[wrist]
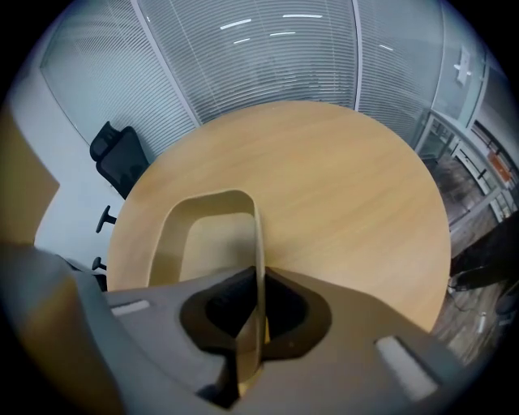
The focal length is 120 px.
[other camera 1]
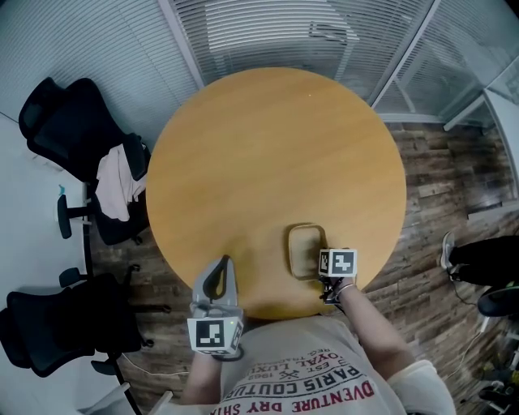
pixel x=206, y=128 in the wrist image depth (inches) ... 20.3
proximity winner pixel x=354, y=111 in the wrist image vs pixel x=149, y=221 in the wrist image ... pixel x=149, y=221 in the wrist image
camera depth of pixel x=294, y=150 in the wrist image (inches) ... 8.9
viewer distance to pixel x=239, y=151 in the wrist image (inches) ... 10.8
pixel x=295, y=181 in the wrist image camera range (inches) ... 7.0
